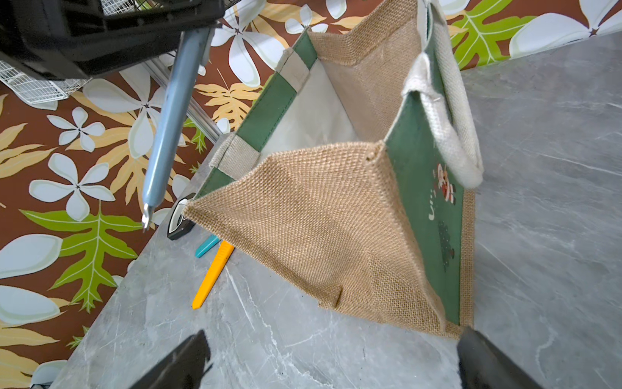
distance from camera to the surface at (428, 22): 186 mm.
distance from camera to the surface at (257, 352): 355 mm.
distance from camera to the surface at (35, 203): 582 mm.
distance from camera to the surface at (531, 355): 216 mm.
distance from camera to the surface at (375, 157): 108 mm.
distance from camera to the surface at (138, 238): 742 mm.
